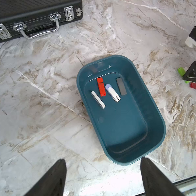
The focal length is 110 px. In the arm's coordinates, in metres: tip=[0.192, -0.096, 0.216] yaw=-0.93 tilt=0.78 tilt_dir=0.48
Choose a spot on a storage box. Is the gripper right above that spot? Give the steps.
Storage box: pixel (120, 129)
Spot straight below the gripper: (91, 144)
Offset right in the image ≈ 0.079 m
Offset up in the image ≈ 0.039 m
Image right, in the arm's axes = (cos(yaw), sin(yaw)) = (cos(-0.93), sin(-0.93)) = (0.598, -0.802)
Image up, in the arm's axes = (-sin(yaw), cos(yaw)) = (0.802, 0.598)
Move = offset right × image right + offset up × image up = 0.079 × (0.598, -0.802) + 0.039 × (0.802, 0.598) = (0.079, -0.040) m
New position = tip + move = (0.192, -0.096) + (0.079, -0.040) = (0.271, -0.136) m
Distance to move = √(0.079² + (-0.040)²) = 0.089 m
Lined up (within 0.02 m)? 0.089 ≥ 0.02, so no
